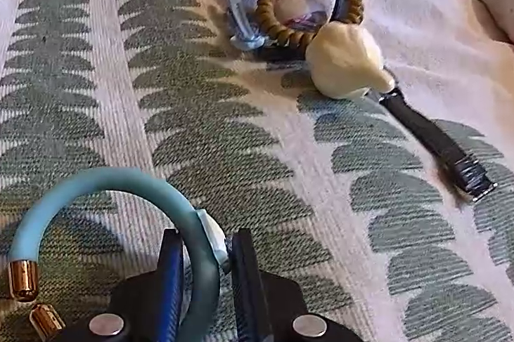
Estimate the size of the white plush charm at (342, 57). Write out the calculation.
True size ~ 3.4 cm
Edges: (327, 22), (360, 96)
Size in the image = sqrt((360 - 327)**2 + (96 - 22)**2) = 81 px
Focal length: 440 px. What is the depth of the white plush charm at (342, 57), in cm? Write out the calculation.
Distance from the camera = focal length * true size / size in the image = 440 * 3.4 / 81 = 18.5 cm
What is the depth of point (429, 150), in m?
0.177
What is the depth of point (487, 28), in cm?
31.0
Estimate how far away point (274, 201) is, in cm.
14.7
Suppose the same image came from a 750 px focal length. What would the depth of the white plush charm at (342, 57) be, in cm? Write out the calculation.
Distance from the camera = focal length * true size / size in the image = 750 * 3.4 / 81 = 31.5 cm
